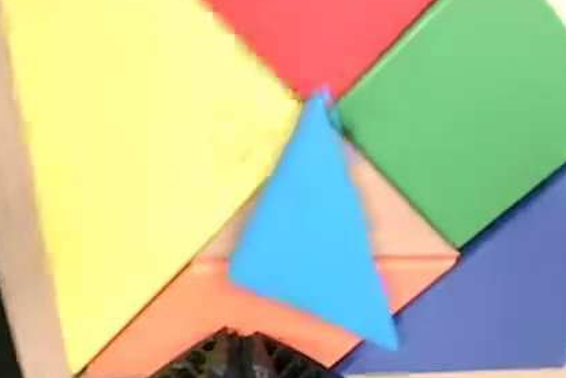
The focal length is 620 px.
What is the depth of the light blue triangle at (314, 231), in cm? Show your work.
Real size ≈ 2.6 cm
Opposite edges: (229, 254), (366, 218)
Apparent size = √((366 − 229)² + (254 − 218)²) = 142 px
Distance = focal length × real size / apparent size = 620 × 2.6 / 142 = 11.4 cm
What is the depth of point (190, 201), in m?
0.11
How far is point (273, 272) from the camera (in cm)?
11.3
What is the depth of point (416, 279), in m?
0.12
